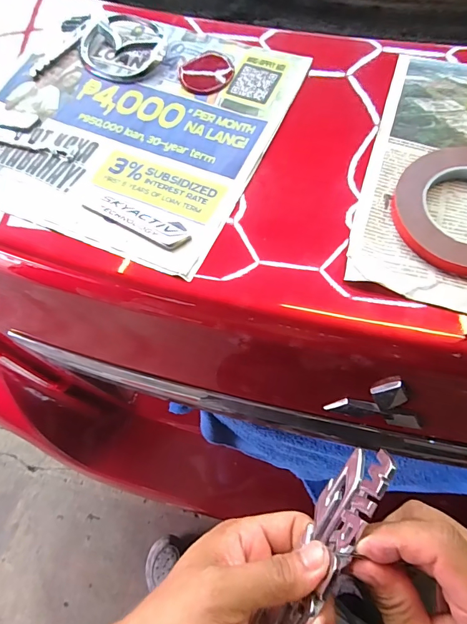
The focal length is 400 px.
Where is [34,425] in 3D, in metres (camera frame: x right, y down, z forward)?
(-0.416, 0.237, 0.836)

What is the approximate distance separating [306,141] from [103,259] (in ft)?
0.723

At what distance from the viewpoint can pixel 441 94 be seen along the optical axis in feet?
1.291

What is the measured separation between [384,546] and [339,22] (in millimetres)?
504

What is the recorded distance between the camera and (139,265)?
12.95 inches

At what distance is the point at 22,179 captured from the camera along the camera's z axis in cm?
39.6

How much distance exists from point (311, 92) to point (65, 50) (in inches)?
11.46

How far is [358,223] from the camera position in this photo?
1.119ft

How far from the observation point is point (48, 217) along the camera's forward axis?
36.9cm

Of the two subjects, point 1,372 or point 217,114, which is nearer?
point 217,114

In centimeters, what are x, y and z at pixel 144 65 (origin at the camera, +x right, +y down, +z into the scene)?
(-9.9, -27.4, 44.6)

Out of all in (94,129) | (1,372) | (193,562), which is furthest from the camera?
(1,372)

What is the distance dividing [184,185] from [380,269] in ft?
0.627

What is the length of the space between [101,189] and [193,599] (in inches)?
13.12

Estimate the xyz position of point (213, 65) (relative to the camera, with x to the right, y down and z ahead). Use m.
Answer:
(-0.021, -0.268, 0.437)

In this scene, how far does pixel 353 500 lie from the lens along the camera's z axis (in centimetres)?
23.3

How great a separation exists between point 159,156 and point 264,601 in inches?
14.37

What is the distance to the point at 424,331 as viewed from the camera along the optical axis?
0.299 metres

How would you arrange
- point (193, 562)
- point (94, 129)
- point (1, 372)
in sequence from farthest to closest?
1. point (1, 372)
2. point (94, 129)
3. point (193, 562)

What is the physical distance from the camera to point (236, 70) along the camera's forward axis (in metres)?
0.429

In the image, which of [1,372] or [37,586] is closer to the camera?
[1,372]

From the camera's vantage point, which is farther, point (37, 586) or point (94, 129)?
point (37, 586)

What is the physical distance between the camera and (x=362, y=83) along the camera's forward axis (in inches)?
15.86
